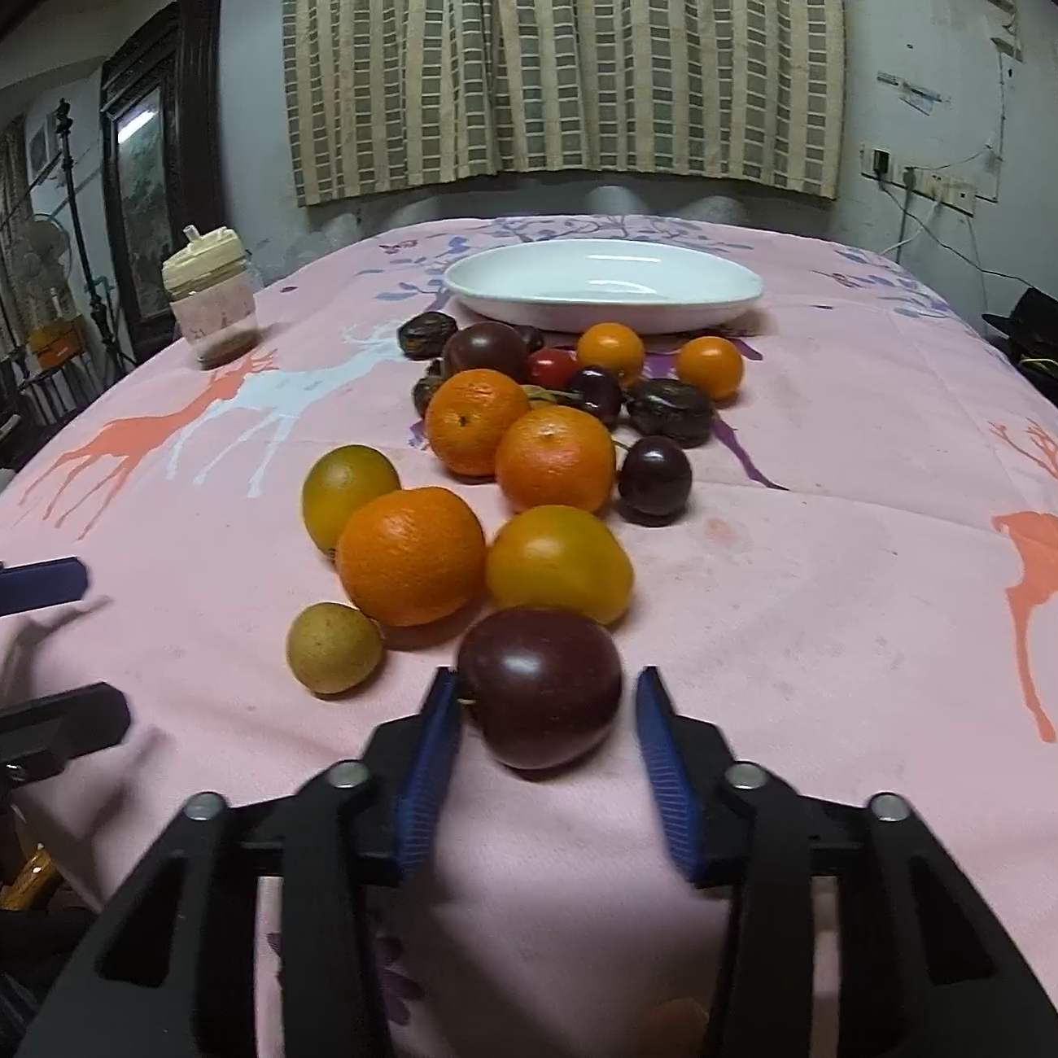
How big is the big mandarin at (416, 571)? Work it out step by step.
Physical size ≈ 3.8 cm
Edge pixels: (391, 493), (433, 620)
Size in pixels = √((433 - 391)² + (620 - 493)²) = 134 px
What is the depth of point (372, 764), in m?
0.082
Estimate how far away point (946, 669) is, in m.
0.119
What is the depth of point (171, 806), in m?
0.093
